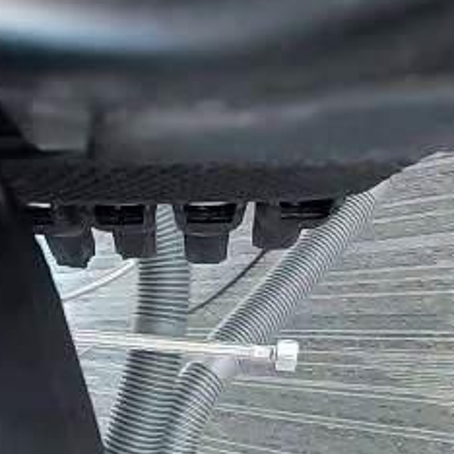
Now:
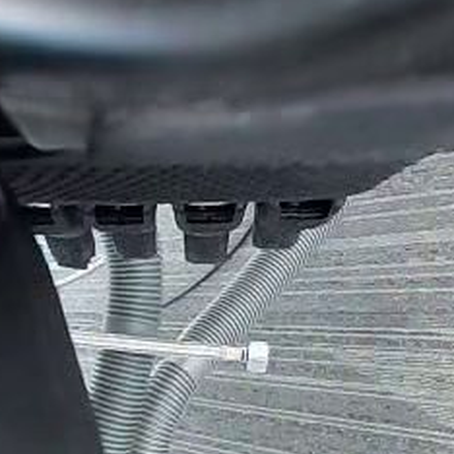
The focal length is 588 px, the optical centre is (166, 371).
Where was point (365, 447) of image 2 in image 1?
[395, 451]
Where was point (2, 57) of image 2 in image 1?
on the gripper
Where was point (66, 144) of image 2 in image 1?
on the gripper
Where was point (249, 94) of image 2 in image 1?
on the gripper
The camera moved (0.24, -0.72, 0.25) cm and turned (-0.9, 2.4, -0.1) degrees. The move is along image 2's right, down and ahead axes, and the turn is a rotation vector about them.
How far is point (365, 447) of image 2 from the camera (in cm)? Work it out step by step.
Match in image 1: (395, 451)
Lens distortion: small
Corrected for the turn = (395, 451) rotated by (0.9, -2.4, 0.1) degrees = (367, 441)
Disparity in y = 441 − 447 = -6 px, too small to triangulate
Depth by eye ≈ 71.8 cm
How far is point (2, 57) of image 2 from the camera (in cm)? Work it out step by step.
Match in image 1: it moves with the camera, so can't triangulate
Depth by eye ≈ 4.6 cm
